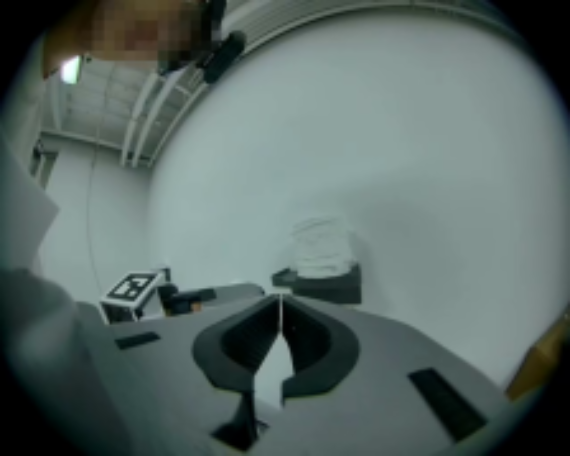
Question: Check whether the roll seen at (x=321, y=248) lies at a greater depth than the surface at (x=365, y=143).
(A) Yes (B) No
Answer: B

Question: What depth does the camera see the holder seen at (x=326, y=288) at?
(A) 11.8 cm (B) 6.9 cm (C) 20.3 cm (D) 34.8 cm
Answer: C

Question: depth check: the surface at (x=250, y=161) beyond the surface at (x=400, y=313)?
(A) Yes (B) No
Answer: A

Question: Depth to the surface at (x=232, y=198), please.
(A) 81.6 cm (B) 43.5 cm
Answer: B

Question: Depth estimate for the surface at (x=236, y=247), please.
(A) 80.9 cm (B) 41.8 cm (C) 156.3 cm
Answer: B

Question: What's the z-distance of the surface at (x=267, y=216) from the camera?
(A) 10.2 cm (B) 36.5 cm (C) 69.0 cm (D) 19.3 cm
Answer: B

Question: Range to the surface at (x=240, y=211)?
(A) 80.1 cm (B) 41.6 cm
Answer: B

